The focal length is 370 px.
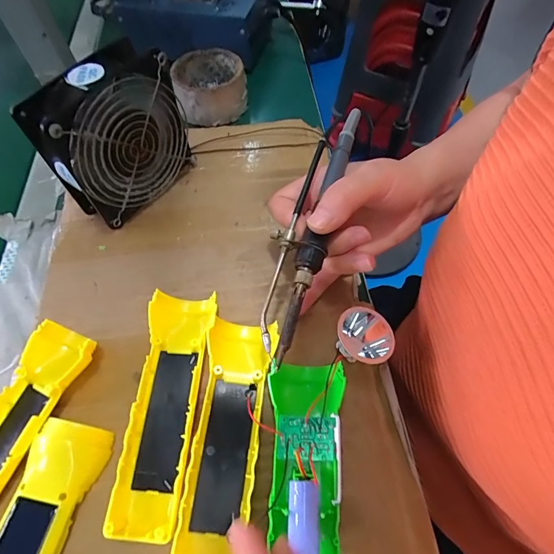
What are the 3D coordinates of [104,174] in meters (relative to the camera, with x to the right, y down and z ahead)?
(-0.147, -0.087, 0.311)

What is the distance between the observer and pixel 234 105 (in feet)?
1.419

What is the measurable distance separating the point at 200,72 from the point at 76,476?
1.452 ft

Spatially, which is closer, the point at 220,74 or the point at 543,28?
the point at 220,74

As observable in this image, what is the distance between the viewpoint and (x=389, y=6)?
3.322 feet

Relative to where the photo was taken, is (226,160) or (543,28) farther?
(543,28)

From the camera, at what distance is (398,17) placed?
1053 millimetres

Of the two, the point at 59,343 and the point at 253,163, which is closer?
the point at 59,343

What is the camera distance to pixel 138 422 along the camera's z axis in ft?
0.838

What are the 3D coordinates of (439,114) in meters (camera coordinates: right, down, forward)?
(0.515, -0.517, 1.160)

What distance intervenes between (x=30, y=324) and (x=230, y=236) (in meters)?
0.189

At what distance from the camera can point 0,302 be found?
0.329 meters

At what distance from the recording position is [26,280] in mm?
342

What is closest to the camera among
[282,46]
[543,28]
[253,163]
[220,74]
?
[253,163]

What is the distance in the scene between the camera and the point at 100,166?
1.000 ft

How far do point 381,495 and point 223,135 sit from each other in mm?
379

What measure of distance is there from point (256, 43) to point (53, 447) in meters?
0.488

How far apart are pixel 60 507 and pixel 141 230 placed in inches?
9.04

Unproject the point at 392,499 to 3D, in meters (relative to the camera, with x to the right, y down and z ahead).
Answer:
(0.076, 0.147, 0.241)

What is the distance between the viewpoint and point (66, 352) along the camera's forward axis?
0.288 meters

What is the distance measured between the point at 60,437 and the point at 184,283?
0.142m

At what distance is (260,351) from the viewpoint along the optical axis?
0.962ft

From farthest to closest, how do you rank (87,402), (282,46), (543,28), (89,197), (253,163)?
1. (543,28)
2. (282,46)
3. (253,163)
4. (89,197)
5. (87,402)
